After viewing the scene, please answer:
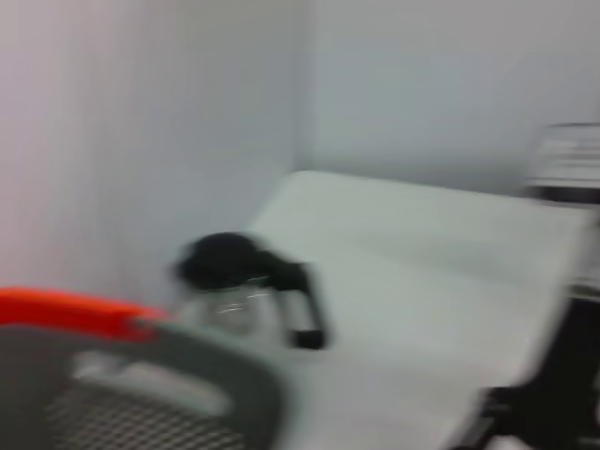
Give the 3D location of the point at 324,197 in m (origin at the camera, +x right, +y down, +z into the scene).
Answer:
(0.033, -0.038, 0.829)

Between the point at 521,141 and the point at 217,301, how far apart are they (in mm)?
498

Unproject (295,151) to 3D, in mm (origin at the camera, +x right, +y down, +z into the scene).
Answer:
(-7, -110, 907)

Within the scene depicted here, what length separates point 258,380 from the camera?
335 mm

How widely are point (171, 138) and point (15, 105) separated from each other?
19.5 cm

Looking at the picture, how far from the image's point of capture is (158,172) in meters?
0.588

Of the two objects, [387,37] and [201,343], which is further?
[387,37]

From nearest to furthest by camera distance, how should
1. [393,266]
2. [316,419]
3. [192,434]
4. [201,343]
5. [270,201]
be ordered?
[201,343] → [192,434] → [316,419] → [393,266] → [270,201]

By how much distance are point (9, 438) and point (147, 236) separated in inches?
8.67

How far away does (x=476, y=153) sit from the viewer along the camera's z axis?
83.3 centimetres

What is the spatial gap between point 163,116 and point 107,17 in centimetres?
11.6

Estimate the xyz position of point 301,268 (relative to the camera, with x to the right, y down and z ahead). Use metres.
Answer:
(0.001, 0.039, 0.534)

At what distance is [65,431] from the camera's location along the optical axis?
436 mm

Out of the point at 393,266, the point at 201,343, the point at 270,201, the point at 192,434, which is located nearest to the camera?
the point at 201,343

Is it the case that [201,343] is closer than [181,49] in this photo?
Yes

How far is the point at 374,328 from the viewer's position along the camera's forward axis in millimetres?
615

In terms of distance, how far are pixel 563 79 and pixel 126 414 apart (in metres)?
0.632

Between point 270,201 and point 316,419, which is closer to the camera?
point 316,419

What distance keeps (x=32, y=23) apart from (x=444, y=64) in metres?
0.518

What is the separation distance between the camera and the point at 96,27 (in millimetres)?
474

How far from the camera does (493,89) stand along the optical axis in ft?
2.556

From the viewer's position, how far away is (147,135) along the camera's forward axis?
561 millimetres

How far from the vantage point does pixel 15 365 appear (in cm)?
40.4
